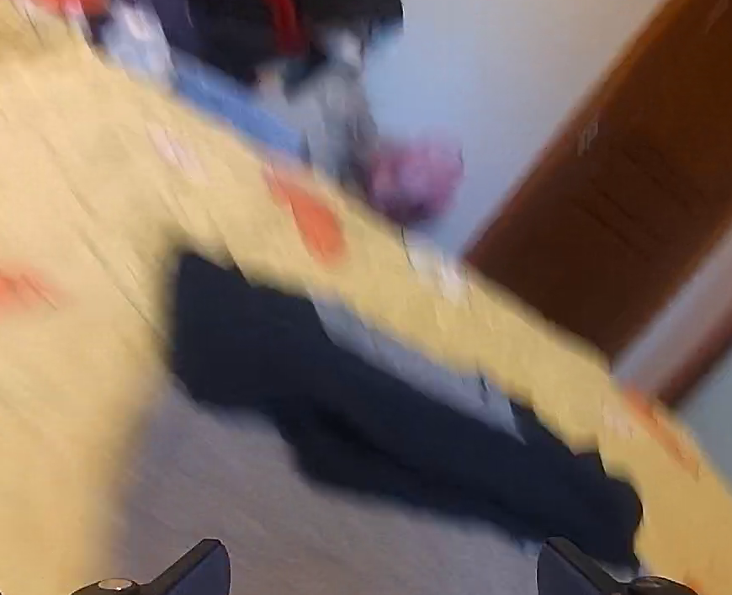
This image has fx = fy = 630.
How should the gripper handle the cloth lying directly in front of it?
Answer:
It should pinch a fold of the cloth gently and lift it slowly so that the fabric does not snag.
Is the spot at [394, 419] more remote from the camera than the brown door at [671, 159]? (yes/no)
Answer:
no
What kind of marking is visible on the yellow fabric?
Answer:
The yellow fabric bears scattered orange and pale patches.
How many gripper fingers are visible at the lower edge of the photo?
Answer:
Two gripper fingers are visible at the lower edge.
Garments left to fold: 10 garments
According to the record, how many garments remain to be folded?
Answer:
10 garments
